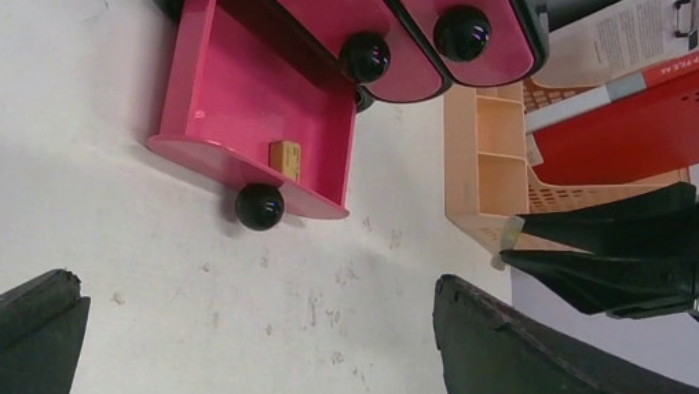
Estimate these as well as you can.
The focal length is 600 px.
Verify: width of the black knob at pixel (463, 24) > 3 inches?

No

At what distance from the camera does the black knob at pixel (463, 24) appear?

Around 31.2 centimeters

